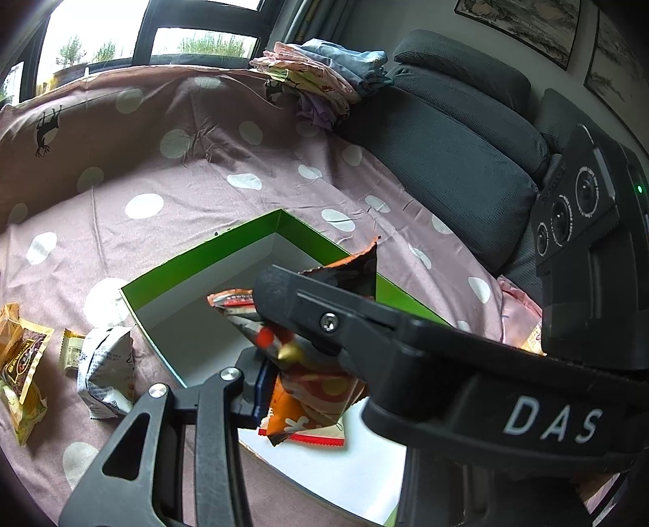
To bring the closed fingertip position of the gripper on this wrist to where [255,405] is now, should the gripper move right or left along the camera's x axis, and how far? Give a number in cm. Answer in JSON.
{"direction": "left", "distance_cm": 2.2}

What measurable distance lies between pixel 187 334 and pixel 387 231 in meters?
0.411

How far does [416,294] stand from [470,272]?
0.237 meters

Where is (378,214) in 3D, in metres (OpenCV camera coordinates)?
(0.118, -0.114, 0.543)

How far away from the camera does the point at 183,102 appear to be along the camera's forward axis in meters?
0.390

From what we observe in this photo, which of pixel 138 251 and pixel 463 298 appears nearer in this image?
pixel 138 251

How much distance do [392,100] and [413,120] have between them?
4.60 inches

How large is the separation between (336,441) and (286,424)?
107 millimetres

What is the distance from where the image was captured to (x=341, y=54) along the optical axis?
0.574 meters

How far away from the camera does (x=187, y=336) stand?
0.207 m

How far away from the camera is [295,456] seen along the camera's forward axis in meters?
0.160

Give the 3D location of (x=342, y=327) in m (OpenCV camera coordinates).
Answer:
(0.004, 0.016, 0.061)

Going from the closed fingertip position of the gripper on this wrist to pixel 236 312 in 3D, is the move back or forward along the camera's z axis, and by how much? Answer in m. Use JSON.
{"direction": "back", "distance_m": 0.036}

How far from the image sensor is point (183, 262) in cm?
19.6

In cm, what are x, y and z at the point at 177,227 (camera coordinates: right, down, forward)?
(-20.7, -5.2, 30.3)

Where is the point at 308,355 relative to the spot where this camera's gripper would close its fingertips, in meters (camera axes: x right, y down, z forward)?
(-0.006, -0.003, -0.048)

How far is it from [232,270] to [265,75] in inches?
23.16

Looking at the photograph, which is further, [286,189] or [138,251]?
[286,189]

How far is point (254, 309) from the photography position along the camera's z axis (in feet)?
0.308

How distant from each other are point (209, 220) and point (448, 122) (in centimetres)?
74.7

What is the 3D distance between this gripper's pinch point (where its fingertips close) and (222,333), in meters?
0.142

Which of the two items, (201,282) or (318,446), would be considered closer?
(318,446)

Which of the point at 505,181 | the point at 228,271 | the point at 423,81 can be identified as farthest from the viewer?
the point at 423,81

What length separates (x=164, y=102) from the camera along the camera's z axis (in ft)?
1.201

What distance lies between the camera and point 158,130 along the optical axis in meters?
0.377

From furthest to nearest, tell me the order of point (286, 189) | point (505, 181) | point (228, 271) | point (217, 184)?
point (505, 181), point (286, 189), point (217, 184), point (228, 271)

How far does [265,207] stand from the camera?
1.317ft
